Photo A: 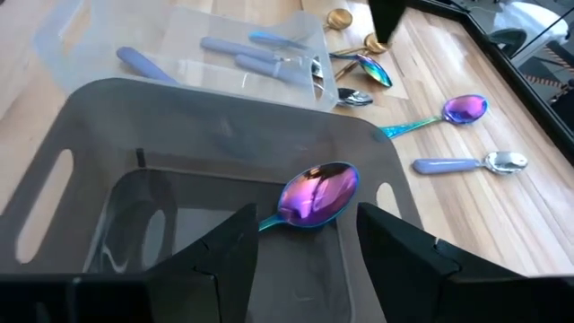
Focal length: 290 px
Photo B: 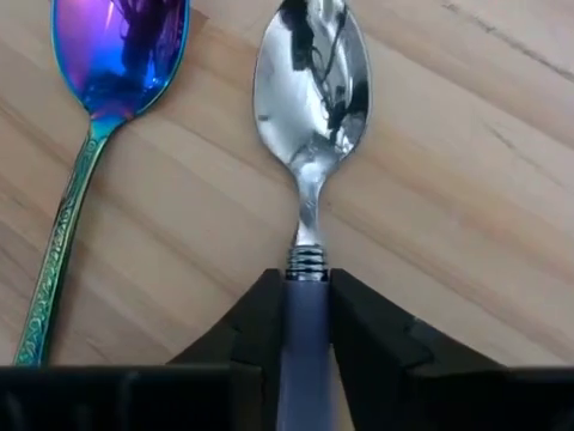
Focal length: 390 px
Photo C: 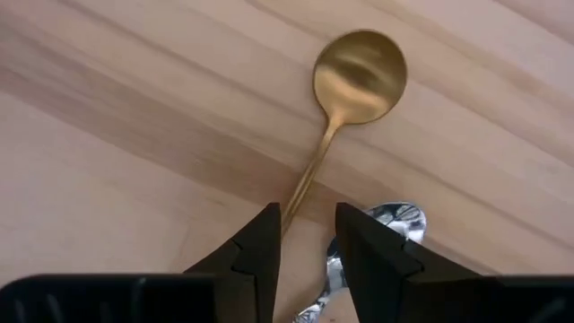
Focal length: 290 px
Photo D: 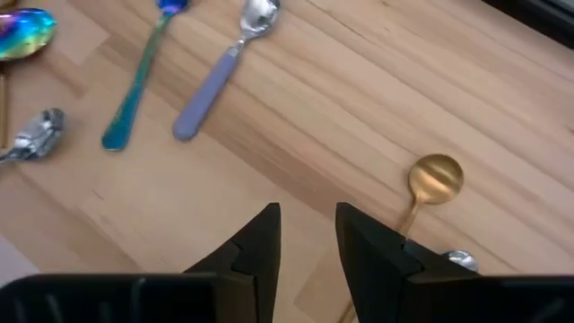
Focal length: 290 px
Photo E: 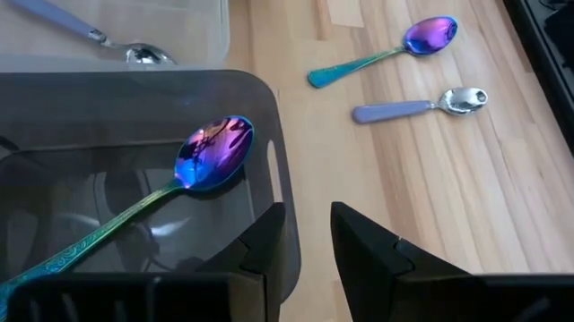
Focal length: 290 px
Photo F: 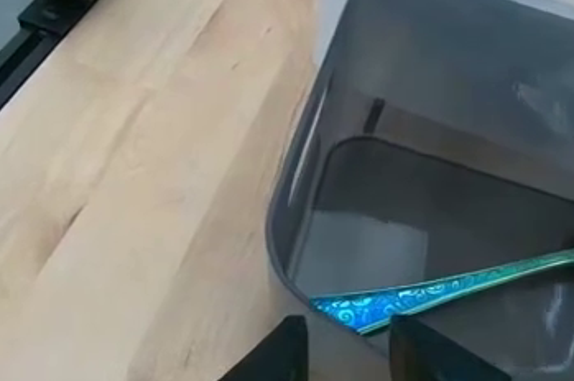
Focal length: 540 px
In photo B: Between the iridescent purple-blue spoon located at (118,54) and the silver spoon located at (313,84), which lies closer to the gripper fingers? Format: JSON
{"estimate": "silver spoon"}
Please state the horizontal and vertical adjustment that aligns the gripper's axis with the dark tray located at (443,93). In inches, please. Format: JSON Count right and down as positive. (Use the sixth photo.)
{"right_in": 1.9, "down_in": -1.4}
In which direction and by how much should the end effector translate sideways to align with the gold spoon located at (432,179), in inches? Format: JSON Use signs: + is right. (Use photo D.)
{"right_in": 4.1}
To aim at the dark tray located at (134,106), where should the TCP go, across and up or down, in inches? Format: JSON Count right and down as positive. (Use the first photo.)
{"right_in": -4.0, "down_in": -1.0}
